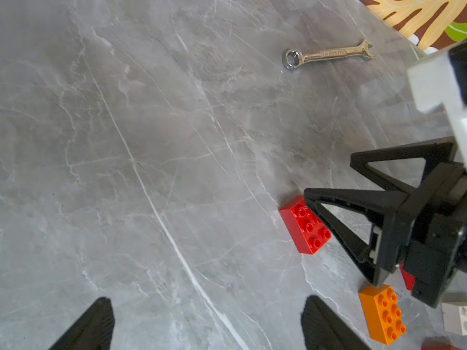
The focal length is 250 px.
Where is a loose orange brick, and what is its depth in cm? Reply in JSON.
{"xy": [383, 314], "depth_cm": 27.5}
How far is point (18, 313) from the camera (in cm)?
17.0
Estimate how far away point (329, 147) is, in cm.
31.1
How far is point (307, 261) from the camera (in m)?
0.268
